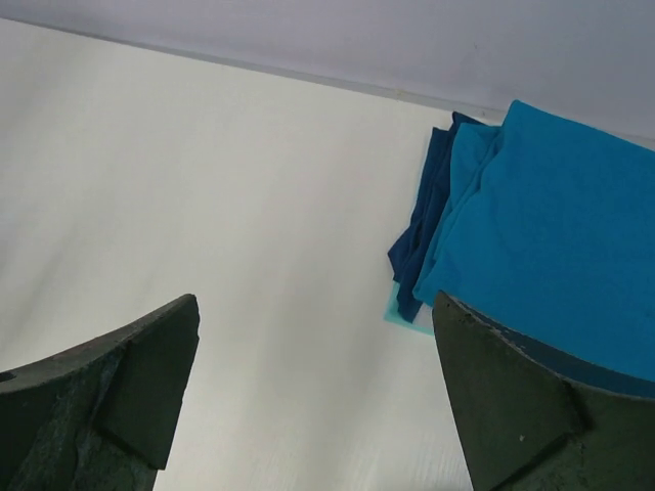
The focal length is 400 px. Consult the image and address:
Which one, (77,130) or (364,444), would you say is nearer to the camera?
(364,444)

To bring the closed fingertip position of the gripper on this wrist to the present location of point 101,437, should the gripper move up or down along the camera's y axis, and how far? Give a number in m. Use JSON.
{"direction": "down", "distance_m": 0.019}

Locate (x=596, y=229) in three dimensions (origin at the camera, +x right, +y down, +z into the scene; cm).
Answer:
(22.3, -1.6, 32.9)

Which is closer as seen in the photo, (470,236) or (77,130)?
(470,236)

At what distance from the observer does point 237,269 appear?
1.319 ft

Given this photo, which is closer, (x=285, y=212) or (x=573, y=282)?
(x=573, y=282)

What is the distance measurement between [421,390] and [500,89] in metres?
0.322

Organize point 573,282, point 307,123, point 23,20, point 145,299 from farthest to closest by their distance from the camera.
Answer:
1. point 23,20
2. point 307,123
3. point 145,299
4. point 573,282

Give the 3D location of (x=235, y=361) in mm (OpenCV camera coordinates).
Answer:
(-84, 104, 369)

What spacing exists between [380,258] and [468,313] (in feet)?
0.883

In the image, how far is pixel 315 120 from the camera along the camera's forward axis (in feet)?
1.509

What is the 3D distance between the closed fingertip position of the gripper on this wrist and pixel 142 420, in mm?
69

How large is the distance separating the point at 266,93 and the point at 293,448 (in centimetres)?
38.7

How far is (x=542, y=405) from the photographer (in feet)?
0.252

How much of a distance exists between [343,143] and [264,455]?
318 millimetres

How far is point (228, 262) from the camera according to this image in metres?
0.406

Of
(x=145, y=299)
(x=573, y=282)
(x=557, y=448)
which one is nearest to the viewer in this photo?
(x=557, y=448)

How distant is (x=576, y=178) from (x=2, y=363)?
1.864 feet

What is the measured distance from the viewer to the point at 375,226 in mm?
402

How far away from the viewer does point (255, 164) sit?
44.6 centimetres

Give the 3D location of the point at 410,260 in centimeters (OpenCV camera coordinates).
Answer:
(7.5, 1.0, 35.9)

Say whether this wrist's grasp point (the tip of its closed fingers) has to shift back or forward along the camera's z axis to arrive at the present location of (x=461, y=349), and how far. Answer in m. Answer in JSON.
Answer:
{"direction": "back", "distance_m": 0.028}

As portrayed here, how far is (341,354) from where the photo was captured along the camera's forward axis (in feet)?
1.183

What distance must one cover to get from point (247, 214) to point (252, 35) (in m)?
0.223

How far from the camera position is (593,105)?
1.345ft

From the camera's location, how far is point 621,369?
0.292 m

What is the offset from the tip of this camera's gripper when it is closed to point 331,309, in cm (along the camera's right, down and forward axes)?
(0.7, 3.7, 22.8)
